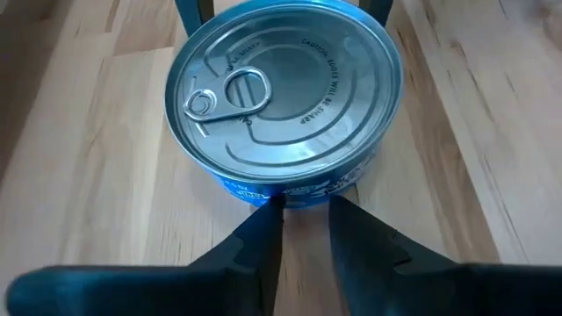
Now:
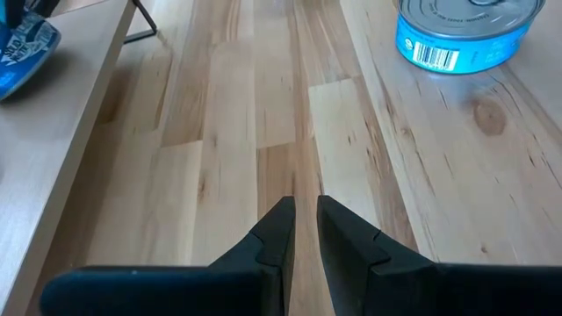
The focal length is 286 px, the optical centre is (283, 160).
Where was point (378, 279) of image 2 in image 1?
on the gripper
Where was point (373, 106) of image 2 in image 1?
[407, 13]
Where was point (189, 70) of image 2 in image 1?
out of view
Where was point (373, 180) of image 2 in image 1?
[410, 102]
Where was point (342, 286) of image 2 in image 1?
on the gripper
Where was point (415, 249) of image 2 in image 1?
[471, 190]
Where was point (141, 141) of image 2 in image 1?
[87, 46]
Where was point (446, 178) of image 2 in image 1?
[509, 102]
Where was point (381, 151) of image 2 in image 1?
[420, 67]
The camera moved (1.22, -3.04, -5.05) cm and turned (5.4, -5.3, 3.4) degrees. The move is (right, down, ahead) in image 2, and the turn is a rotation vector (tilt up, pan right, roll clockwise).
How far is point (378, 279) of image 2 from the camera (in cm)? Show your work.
Same point in image 1: it moves with the camera, so can't triangulate
Estimated depth ~ 5.6 cm
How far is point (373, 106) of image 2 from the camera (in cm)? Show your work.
Same point in image 1: (407, 13)
Lens distortion: small
Without the rotation = (407, 13) rotated by (-5.4, 5.3, -3.4) degrees = (425, 32)
Disparity in y = 32 - 106 = -74 px
Pixels from centre = 32 - 160 = -128 px
Depth = (focal length * move down - pixels from centre * move ahead) / disparity = (286 * (-3.04) - (-128) * (-5.05)) / (-74) = (-869.44 - 646.4) / (-74) = -1515.84 / (-74) = 20.5 cm
